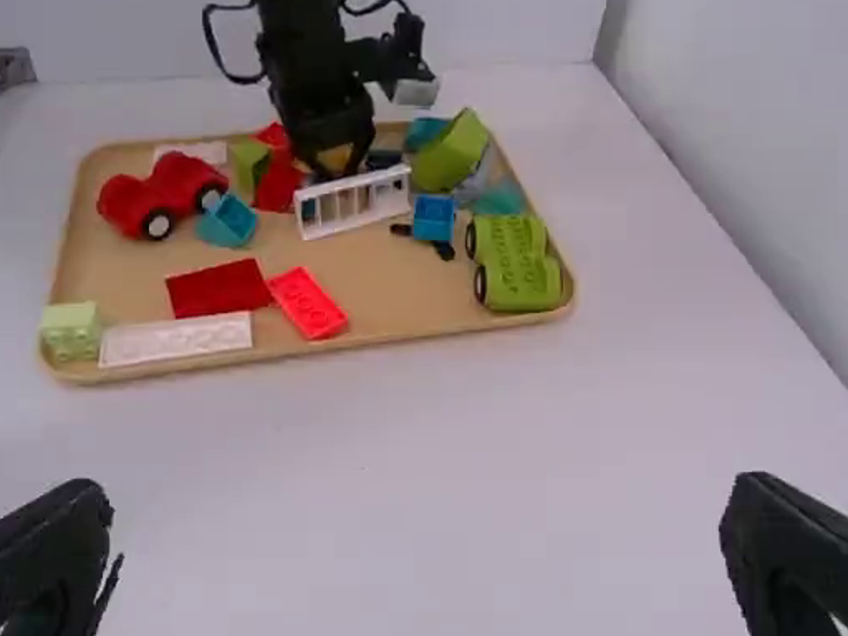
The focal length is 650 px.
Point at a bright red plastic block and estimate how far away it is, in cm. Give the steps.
Pixel: (305, 303)
Opposite edges: (290, 317), (322, 290)
Size in the image = √((322 − 290)² + (317 − 290)²) = 42 px
True size ≈ 3.0 cm
Distance = focal length × true size ÷ size in the image = 650 × 3.0 ÷ 42 = 46.4 cm
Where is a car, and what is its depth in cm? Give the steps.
Pixel: (184, 184)
Opposite edges: (113, 224), (205, 163)
Size in the image = √((205 − 113)² + (224 − 163)²) = 110 px
True size ≈ 8.9 cm
Distance = focal length × true size ÷ size in the image = 650 × 8.9 ÷ 110 = 52.6 cm
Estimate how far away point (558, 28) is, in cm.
75.1
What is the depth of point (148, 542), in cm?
34.9
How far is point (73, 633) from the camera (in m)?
0.085
